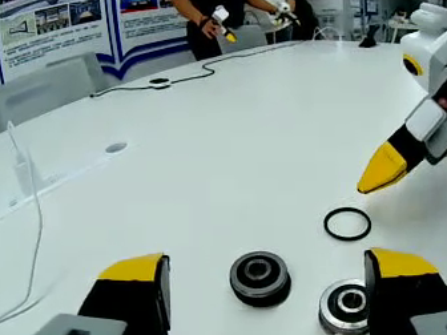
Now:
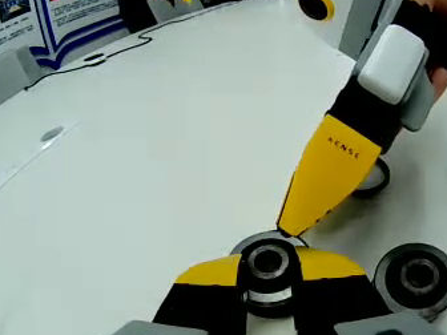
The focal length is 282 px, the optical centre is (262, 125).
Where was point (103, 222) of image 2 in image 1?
[153, 225]
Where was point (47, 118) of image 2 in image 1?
[111, 131]
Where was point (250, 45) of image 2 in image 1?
[300, 96]
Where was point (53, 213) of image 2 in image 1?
[113, 211]
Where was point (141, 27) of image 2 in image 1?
[206, 55]
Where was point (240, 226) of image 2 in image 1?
[251, 245]
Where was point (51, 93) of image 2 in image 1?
[116, 108]
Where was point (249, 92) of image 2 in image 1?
[287, 142]
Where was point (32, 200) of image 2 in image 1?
[95, 197]
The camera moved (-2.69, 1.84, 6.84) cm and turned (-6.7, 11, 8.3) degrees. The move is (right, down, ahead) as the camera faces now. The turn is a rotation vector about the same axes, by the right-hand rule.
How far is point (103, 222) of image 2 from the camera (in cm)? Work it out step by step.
Match in image 1: (153, 225)
Lens distortion: too large to triangulate
Estimated depth ≈ 17.8 cm
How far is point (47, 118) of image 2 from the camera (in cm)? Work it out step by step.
Match in image 1: (111, 131)
Lens distortion: too large to triangulate
Estimated depth ≈ 38.8 cm
